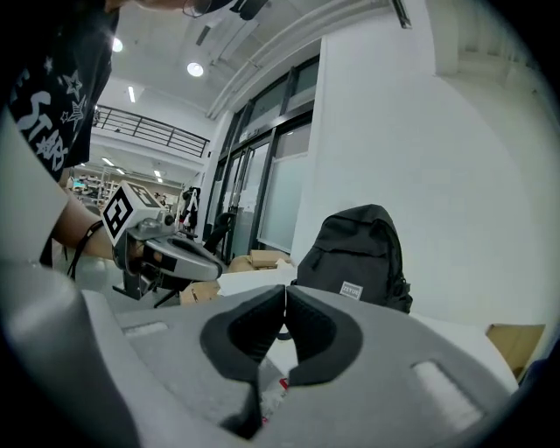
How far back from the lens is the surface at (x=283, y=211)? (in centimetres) 163.5 centimetres
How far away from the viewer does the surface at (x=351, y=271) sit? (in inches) 10.8 inches
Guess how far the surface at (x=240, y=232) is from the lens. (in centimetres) 223.1 centimetres
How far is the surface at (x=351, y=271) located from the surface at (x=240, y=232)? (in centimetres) 214.4 centimetres
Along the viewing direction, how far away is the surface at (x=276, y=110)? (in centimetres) 213.7 centimetres
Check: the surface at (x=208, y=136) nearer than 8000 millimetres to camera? yes
